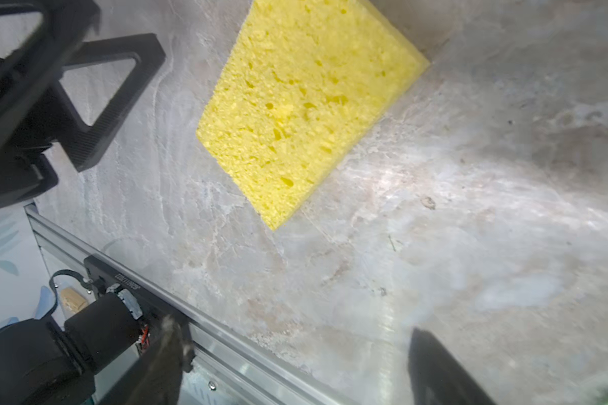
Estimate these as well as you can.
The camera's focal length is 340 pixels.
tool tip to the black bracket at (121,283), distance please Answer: roughly 36.9 cm
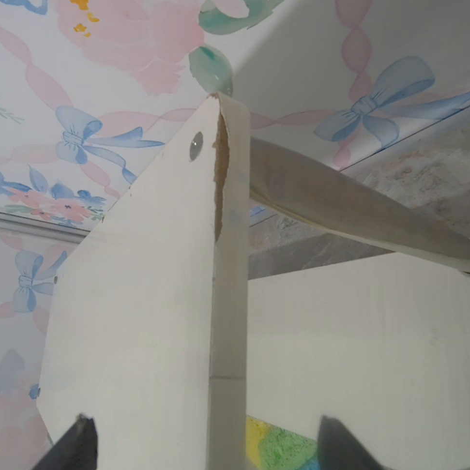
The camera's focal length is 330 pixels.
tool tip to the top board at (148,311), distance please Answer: roughly 7.7 cm
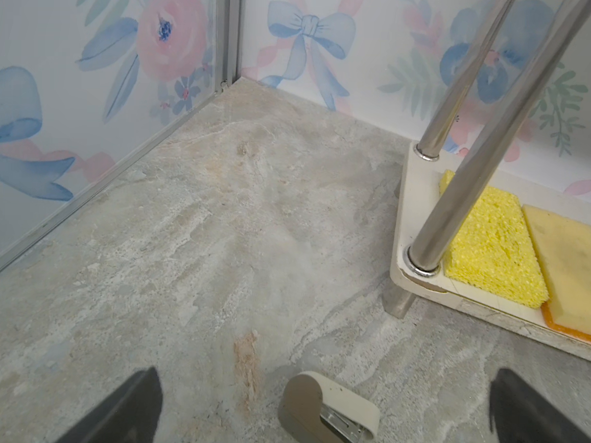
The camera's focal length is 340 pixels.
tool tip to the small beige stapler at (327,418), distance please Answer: roughly 15.2 cm
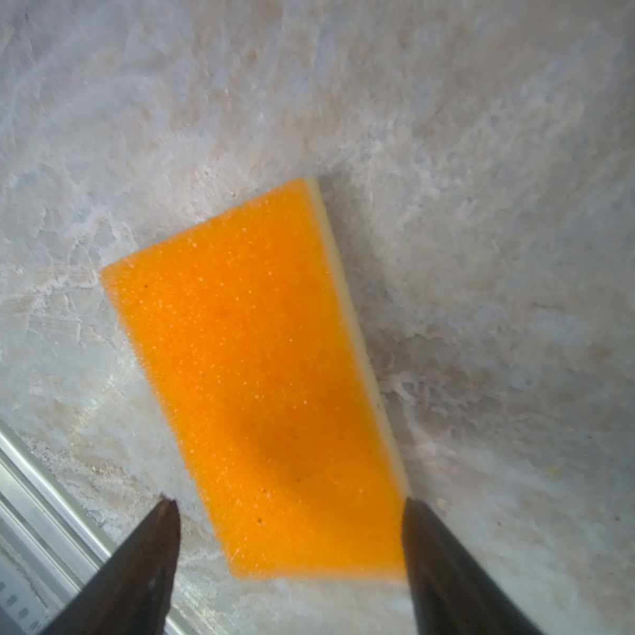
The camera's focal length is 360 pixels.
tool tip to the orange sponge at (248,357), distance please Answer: roughly 4.2 cm
